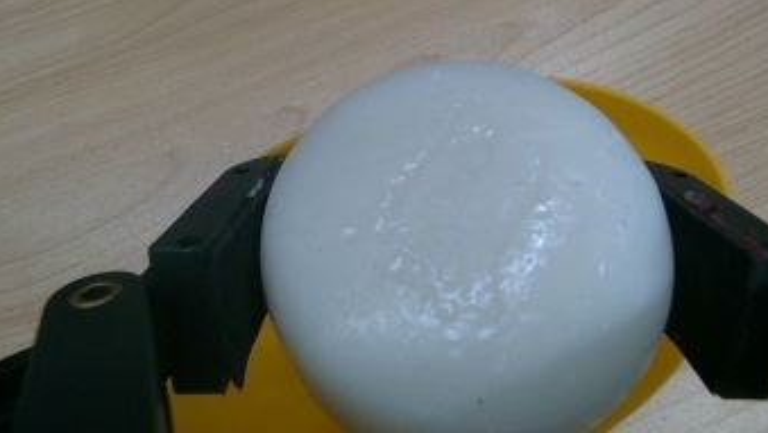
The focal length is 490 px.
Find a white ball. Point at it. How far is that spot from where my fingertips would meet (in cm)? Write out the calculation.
Where the fingertips would meet: at (445, 193), depth ≈ 11.4 cm
White ball: at (467, 255), depth ≈ 6.9 cm
Forward = object depth - fingertip depth = 6.9 - 11.4 = -4.5 cm
Right of the fingertips ≈ -0.1 cm
Down from the fingertips ≈ 0.6 cm
Total distance = √(forward² + right² + down²) = √((-4.5)² + (-0.1)² + 0.6²) = 4.5 cm
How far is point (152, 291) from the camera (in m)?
0.07
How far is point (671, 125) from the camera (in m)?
0.10
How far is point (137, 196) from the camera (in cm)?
15.5
